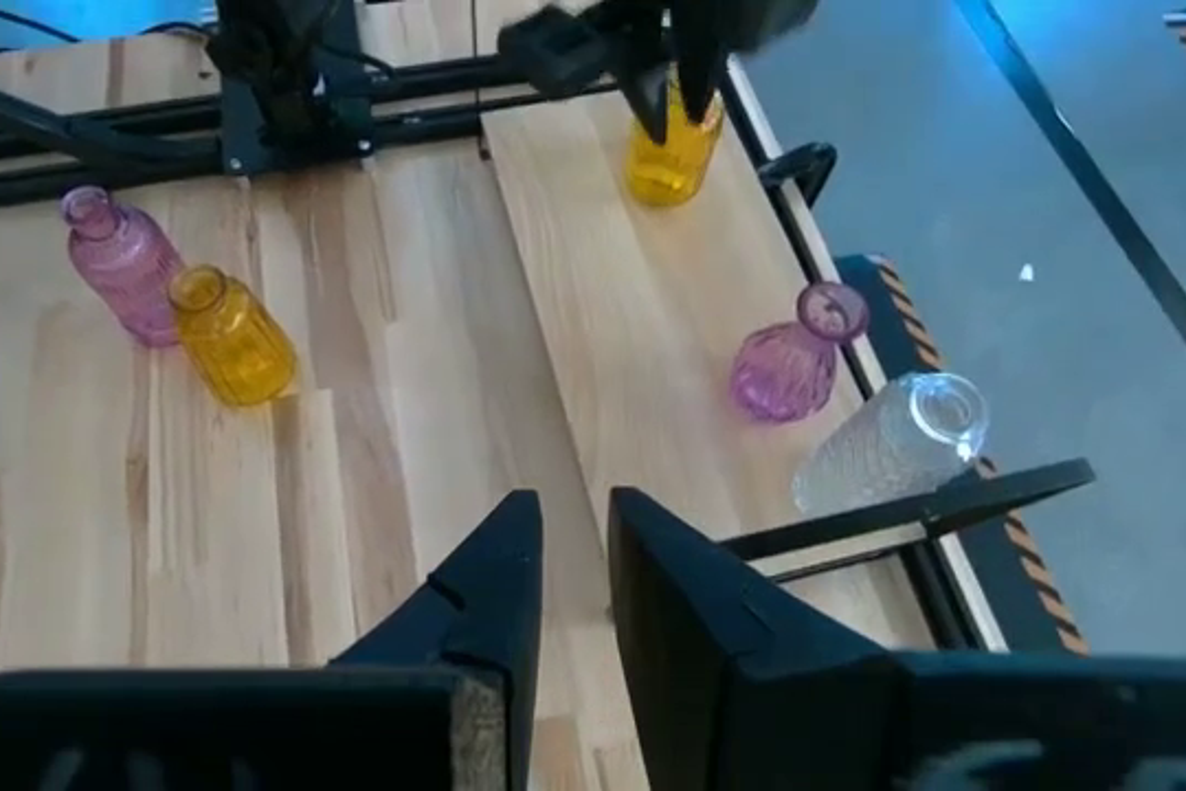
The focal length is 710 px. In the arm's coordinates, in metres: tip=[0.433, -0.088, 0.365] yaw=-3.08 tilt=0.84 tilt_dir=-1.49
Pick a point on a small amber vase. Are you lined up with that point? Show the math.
Small amber vase: at (238, 343)
Going straight down, the gripper lands at: (533, 700)
Error right in the picture ≈ -0.192 m
Error up in the picture ≈ 0.206 m
Picture right, in the arm's axes = (cos(yaw), sin(yaw)) = (cos(-3.08), sin(-3.08)) = (-0.998, -0.062)
Picture up, in the arm's axes = (-sin(yaw), cos(yaw)) = (0.062, -0.998)
Move = error right × picture right + error up × picture up = -0.192 × (-0.998, -0.062) + 0.206 × (0.062, -0.998) = (0.204, -0.194) m
Target = tip + move = (0.433, -0.088) + (0.204, -0.194) = (0.637, -0.282) m
Distance to move = √(0.204² + (-0.194)²) = 0.282 m
Lined up (within 0.02 m)? 0.282 ≥ 0.02, so no
